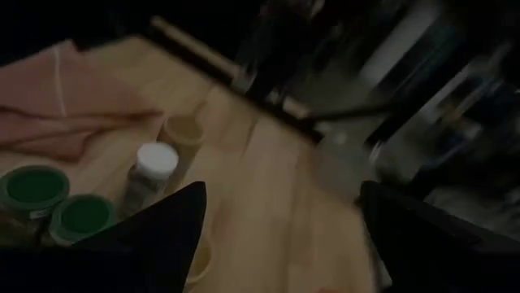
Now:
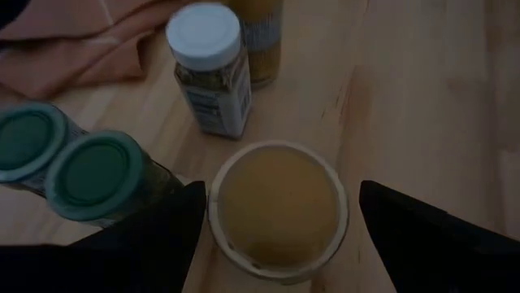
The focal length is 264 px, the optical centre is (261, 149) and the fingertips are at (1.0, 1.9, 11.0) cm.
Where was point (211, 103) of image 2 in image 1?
[141, 196]
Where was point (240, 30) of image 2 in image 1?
[177, 164]
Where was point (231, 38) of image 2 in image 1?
[172, 167]
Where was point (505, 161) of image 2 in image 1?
[292, 270]
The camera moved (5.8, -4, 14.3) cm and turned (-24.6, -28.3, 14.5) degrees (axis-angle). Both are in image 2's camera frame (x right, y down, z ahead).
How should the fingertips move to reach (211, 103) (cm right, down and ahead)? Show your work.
Match in image 1: (141, 196)
Lens distortion: small
Corrected for the turn = (141, 196) rotated by (24.6, 28.3, -14.5) degrees = (279, 91)
Disparity in x = 279 - 211 = 68 px
Pixels from centre = 279 - 261 = 18 px
Depth = (focal length * move right - pixels from centre * move ahead) / disparity = (264 * 5.8 - 18 * 14.3) / 68 = (1531.2 - 257.4) / 68 = 1273.8 / 68 = 18.7 cm
Right of the camera = (x - centre x) * depth / focal length = (211 - 261) * 18.7 / 264 = -3.5 cm
Down from the camera = (y - centre y) * depth / focal length = (103 - 149) * 18.7 / 264 = -3.3 cm
From the fingertips = (right, down, depth) - fingertips = (-3.5, -3.3, 18.7) - (1.0, 1.9, 11.0) = (-4.5, -5.2, 7.7) cm
Between the fingers? no
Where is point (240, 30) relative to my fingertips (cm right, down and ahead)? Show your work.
Match in image 1: (177, 164)
Lens distortion: small
Corrected for the turn = (177, 164) rotated by (24.6, 28.3, -14.5) degrees = (302, 51)
Disparity in x = 302 - 240 = 62 px
Pixels from centre = 302 - 261 = 41 px
Depth = (focal length * move right - pixels from centre * move ahead) / disparity = (264 * 5.8 - 41 * 14.3) / 62 = (1531.2 - 586.3) / 62 = 944.9 / 62 = 15.2 cm
Right of the camera = (x - centre x) * depth / focal length = (240 - 261) * 15.2 / 264 = -1.2 cm
Down from the camera = (y - centre y) * depth / focal length = (30 - 149) * 15.2 / 264 = -6.9 cm
From the fingertips = (right, down, depth) - fingertips = (-1.2, -6.9, 15.2) - (1.0, 1.9, 11.0) = (-2.2, -8.8, 4.2) cm
Between the fingers? no
